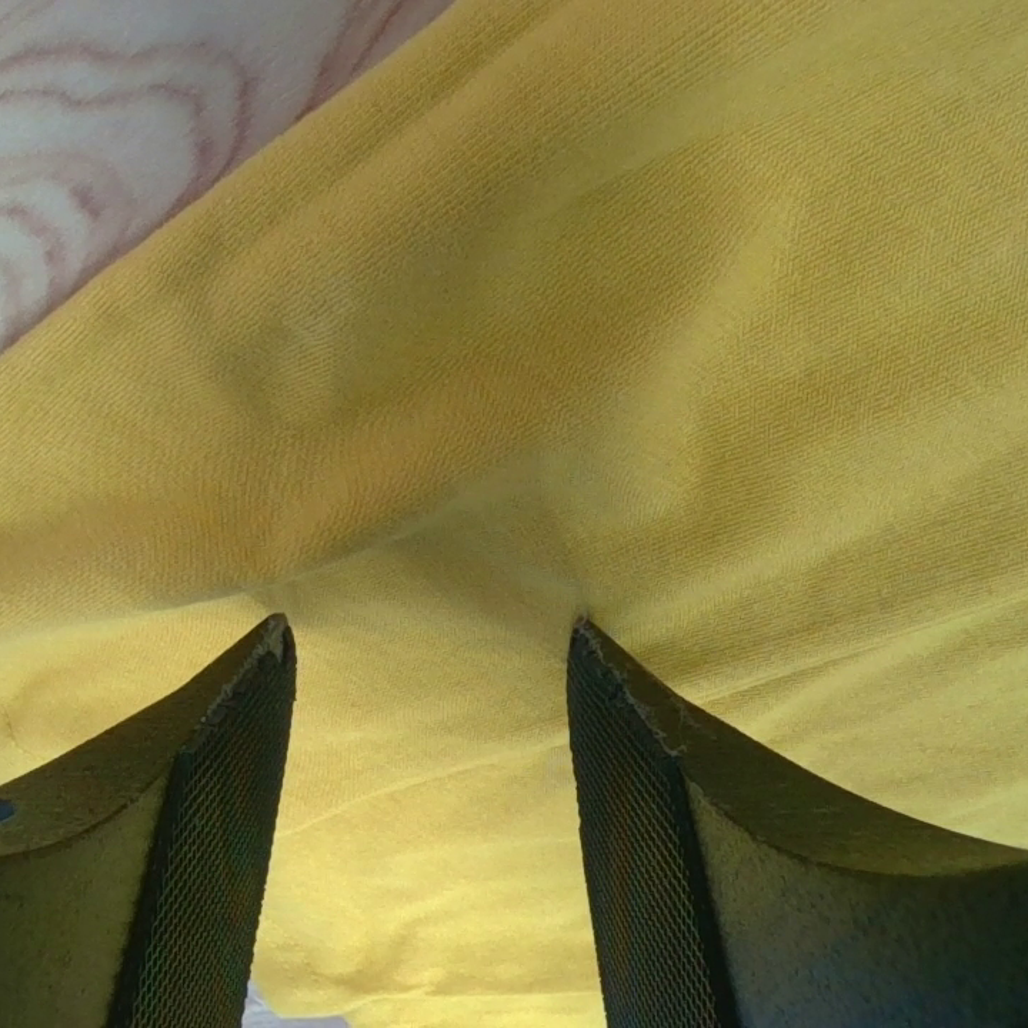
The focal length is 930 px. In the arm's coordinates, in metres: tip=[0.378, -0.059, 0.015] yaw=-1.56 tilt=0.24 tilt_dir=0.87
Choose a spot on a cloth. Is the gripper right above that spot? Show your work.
Cloth: pixel (753, 326)
Going straight down, the gripper lands at: (428, 641)
Offset right in the image ≈ 0.038 m
Offset up in the image ≈ 0.060 m
Image right, in the arm's axes = (cos(yaw), sin(yaw)) = (cos(-1.56), sin(-1.56)) = (0.011, -1.000)
Image up, in the arm's axes = (-sin(yaw), cos(yaw)) = (1.000, 0.011)
Move = offset right · image right + offset up · image up = 0.038 · (0.011, -1.000) + 0.060 · (1.000, 0.011) = (0.060, -0.037) m
Goal = tip + move = (0.378, -0.059) + (0.060, -0.037) = (0.438, -0.096) m
Length of the move = √(0.060² + (-0.037)²) = 0.070 m
Lined up (within 0.02 m)? 0.070 ≥ 0.02, so no
